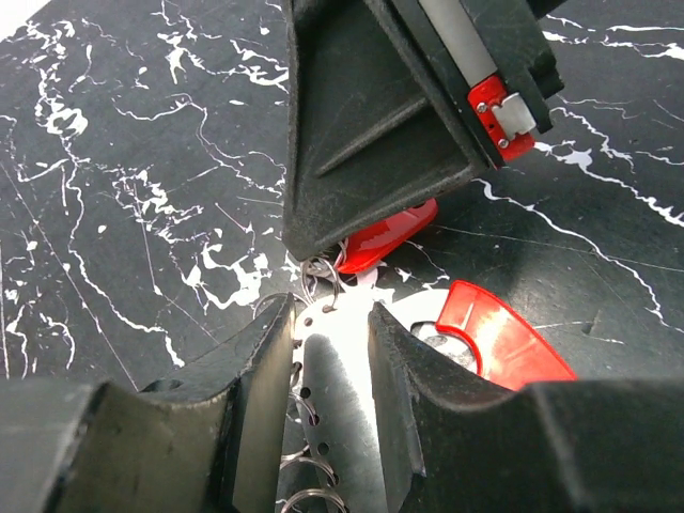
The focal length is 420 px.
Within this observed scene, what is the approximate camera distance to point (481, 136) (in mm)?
100

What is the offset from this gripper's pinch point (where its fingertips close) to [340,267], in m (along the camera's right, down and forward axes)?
(0.004, -0.016, 0.018)

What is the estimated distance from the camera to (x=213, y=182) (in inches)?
8.51

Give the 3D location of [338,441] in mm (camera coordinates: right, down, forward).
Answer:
(1, 63, 144)

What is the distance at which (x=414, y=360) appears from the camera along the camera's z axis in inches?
3.56

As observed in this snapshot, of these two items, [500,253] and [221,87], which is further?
[221,87]

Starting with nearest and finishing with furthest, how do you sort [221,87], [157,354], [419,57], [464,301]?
1. [419,57]
2. [464,301]
3. [157,354]
4. [221,87]

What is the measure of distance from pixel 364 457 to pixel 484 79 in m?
0.118

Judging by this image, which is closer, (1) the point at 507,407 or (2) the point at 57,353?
(1) the point at 507,407

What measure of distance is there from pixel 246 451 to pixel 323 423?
81 millimetres

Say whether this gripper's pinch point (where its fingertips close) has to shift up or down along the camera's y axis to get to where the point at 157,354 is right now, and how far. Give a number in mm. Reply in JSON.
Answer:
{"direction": "down", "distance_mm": 22}

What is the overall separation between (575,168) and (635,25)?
8.1cm

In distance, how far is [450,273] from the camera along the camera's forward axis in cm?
15.9

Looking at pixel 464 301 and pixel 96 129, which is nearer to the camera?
pixel 464 301

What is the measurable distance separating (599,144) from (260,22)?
211mm

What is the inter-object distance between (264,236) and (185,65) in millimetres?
154

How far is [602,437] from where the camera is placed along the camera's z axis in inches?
1.22

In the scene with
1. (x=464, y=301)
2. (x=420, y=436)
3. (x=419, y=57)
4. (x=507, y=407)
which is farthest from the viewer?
(x=464, y=301)

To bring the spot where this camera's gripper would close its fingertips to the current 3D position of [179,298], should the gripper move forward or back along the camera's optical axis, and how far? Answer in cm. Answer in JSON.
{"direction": "forward", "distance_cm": 4.1}

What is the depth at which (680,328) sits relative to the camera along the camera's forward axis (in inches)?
5.09

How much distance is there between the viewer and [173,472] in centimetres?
4.9

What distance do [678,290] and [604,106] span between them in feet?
0.266

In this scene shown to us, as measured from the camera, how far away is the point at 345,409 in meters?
0.147

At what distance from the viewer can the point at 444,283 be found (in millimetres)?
157

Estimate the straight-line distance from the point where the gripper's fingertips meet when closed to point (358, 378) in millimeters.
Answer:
26

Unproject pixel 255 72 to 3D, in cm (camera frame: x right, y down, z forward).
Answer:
(-4.6, -11.0, 24.5)

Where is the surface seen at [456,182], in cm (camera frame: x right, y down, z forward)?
(3.3, -2.1, 11.3)
